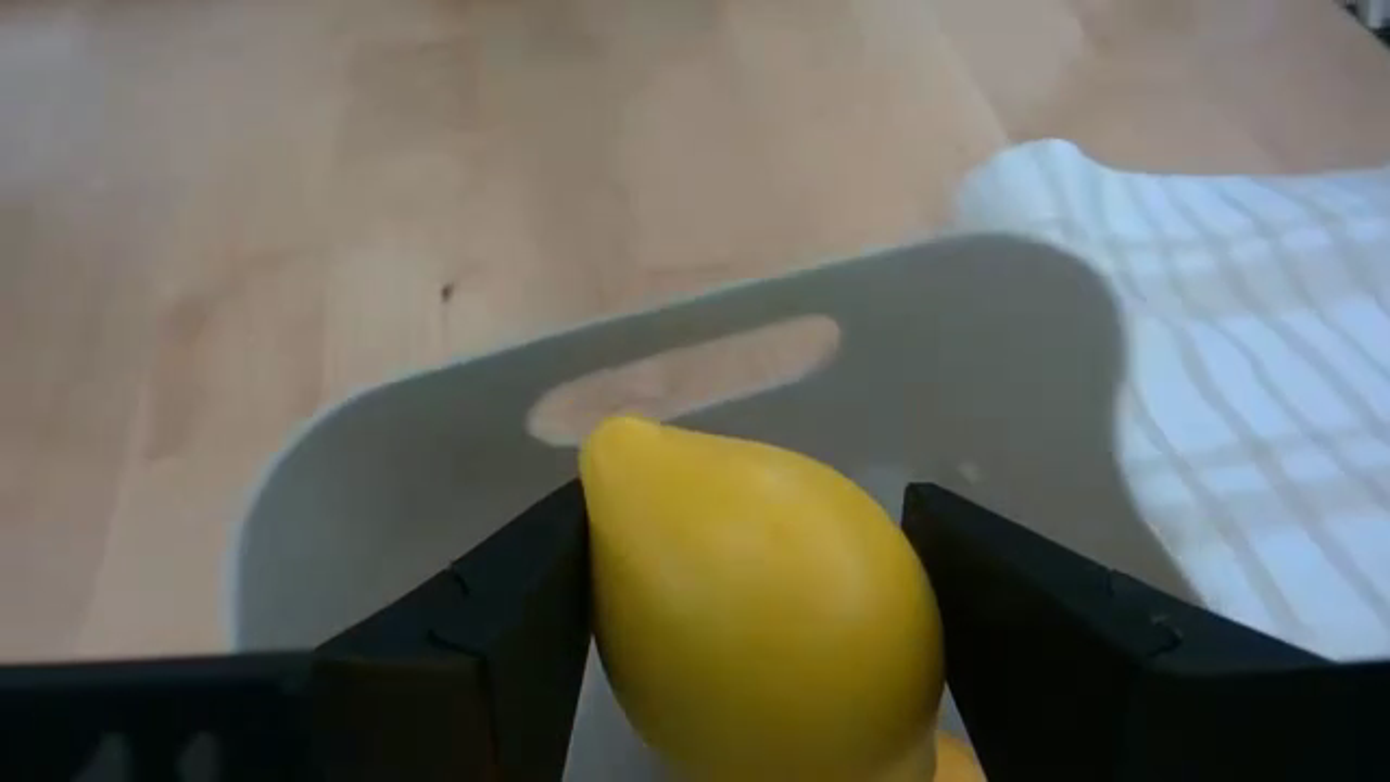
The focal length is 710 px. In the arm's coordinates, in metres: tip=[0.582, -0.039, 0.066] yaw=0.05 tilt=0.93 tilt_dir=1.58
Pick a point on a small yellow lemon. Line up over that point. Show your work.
Small yellow lemon: pixel (759, 609)
Where the gripper would land: (765, 521)
Error right in the picture ≈ -0.005 m
Error up in the picture ≈ -0.022 m
Picture right, in the arm's axes = (cos(yaw), sin(yaw)) = (cos(0.05), sin(0.05)) = (0.999, 0.050)
Picture up, in the arm's axes = (-sin(yaw), cos(yaw)) = (-0.050, 0.999)
Move = error right × picture right + error up × picture up = -0.005 × (0.999, 0.050) + (-0.022) × (-0.050, 0.999) = (-0.004, -0.022) m
Goal = tip + move = (0.582, -0.039) + (-0.004, -0.022) = (0.578, -0.061) m
Length of the move = √((-0.004)² + (-0.022)²) = 0.022 m
Already lined up (within 0.02 m)? 0.022 ≥ 0.02, so no
